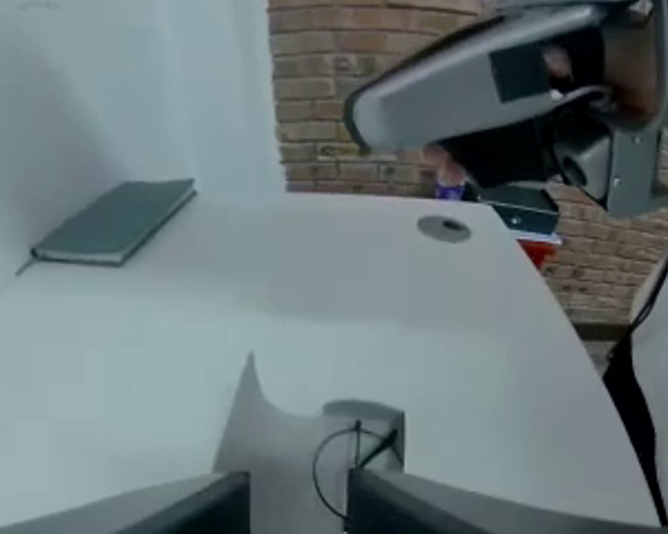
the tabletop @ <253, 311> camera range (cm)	29.3
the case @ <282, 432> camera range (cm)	19.4
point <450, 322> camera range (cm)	29.2
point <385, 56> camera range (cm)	87.4
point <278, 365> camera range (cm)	24.4
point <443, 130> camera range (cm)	13.9
